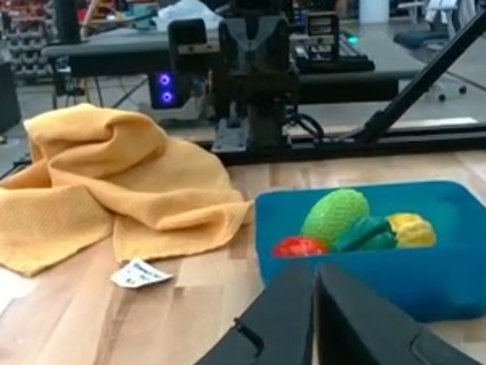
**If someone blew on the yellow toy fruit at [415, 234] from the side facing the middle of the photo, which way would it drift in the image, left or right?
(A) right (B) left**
A

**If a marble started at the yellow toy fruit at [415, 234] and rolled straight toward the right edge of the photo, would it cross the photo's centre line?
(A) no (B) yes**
A

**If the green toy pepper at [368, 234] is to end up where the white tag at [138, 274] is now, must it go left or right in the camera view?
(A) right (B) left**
B

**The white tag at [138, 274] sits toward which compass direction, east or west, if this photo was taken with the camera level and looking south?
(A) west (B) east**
B

